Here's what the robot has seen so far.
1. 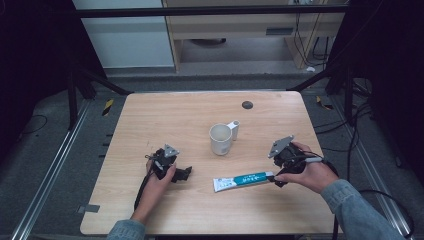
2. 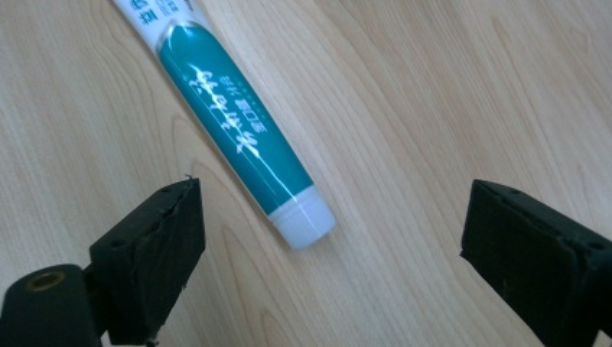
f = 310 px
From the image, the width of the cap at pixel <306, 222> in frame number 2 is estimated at 2.6 cm.
